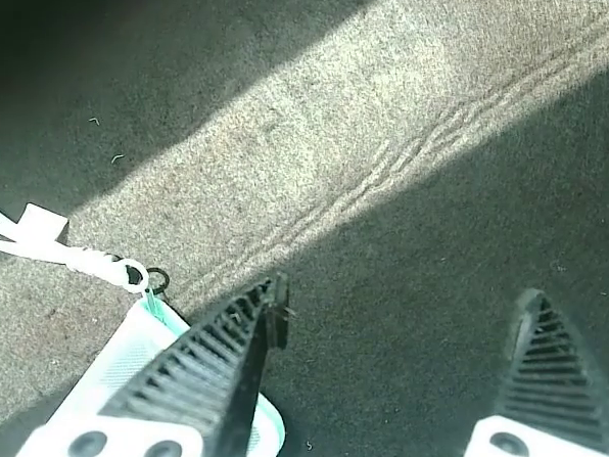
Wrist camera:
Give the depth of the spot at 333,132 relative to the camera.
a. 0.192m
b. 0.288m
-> b
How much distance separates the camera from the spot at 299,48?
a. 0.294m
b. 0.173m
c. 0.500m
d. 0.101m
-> a
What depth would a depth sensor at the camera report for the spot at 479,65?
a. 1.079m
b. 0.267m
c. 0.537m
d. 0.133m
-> b
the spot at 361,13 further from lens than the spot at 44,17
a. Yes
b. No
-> b
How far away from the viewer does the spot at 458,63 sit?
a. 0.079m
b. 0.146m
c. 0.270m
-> c
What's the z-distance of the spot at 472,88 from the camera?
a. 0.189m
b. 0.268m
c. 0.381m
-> b
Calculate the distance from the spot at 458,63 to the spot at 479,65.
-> 0.012m.
